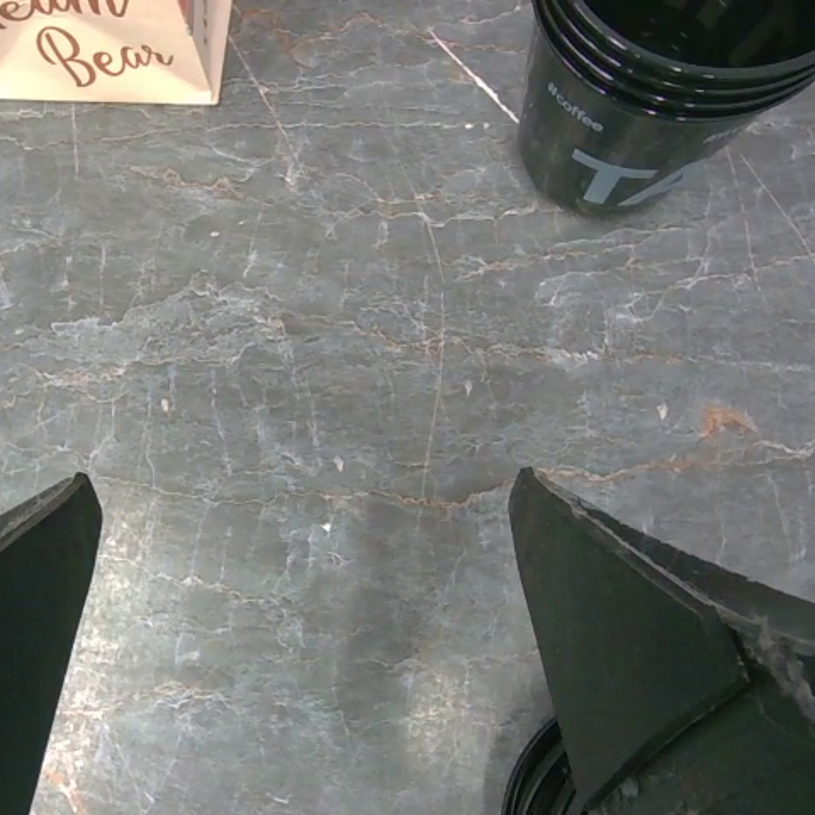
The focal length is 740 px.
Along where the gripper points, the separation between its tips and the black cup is 4 in.
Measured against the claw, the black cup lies right.
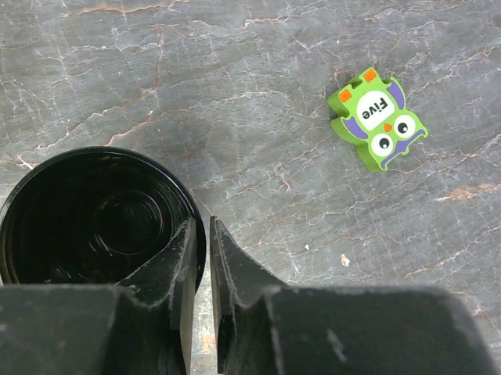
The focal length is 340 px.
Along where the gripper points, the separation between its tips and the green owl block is 5 in.
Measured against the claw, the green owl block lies right.
